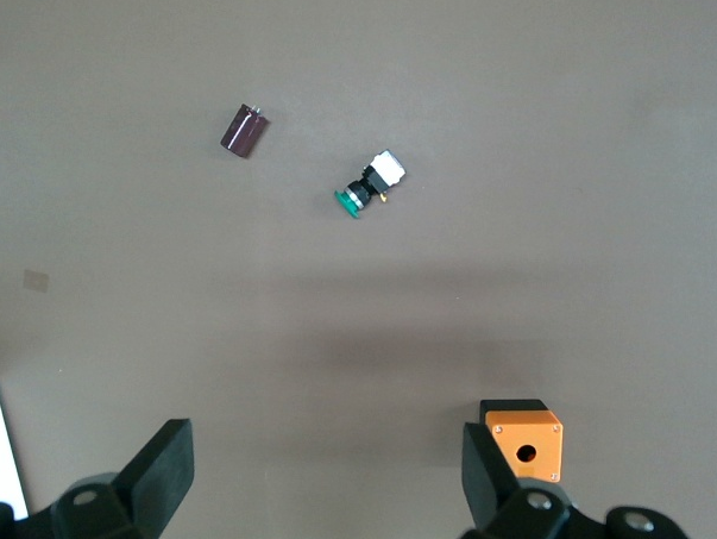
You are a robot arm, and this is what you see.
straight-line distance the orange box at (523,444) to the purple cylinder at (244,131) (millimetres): 463
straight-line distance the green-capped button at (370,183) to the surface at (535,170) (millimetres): 190
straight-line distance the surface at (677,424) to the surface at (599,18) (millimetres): 489
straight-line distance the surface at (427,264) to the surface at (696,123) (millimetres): 339
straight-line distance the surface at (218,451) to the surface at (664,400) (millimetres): 562
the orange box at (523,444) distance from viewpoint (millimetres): 510
